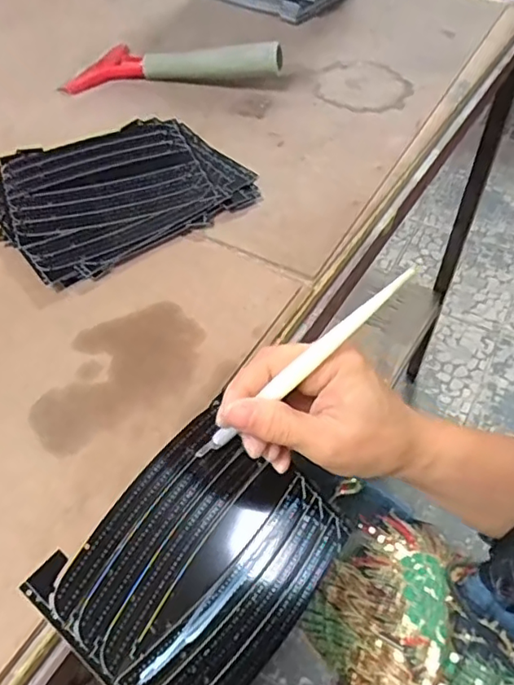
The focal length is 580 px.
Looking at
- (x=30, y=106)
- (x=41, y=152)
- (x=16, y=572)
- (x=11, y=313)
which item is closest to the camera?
(x=16, y=572)

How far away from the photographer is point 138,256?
42.5cm

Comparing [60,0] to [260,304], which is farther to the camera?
[60,0]

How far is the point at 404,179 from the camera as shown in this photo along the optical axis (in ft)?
1.654

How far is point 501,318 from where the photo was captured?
1.350 meters

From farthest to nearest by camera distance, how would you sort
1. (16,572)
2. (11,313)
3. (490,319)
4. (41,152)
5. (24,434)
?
(490,319) → (41,152) → (11,313) → (24,434) → (16,572)

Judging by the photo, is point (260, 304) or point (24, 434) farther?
point (260, 304)

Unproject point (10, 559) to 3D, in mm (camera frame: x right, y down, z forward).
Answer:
(-124, 109, 283)

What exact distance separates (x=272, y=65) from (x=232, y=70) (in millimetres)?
40

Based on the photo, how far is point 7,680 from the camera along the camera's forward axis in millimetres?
256

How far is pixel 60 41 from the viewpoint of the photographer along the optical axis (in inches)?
25.80

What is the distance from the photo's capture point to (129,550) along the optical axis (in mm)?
280

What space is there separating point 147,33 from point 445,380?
91.3cm

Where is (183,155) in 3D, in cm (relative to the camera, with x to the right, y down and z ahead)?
(-6.2, -15.7, 48.6)

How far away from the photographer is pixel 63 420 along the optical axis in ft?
1.097

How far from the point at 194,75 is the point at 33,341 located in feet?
1.132

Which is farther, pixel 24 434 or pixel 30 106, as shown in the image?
pixel 30 106

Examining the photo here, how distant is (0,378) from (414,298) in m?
0.857

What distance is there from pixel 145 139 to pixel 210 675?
41.6cm

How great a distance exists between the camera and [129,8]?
70.6 cm

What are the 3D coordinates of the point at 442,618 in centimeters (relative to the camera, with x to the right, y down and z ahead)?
(14.9, 22.2, 46.3)

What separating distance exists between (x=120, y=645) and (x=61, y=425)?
0.127 meters

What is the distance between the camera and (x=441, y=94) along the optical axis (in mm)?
570
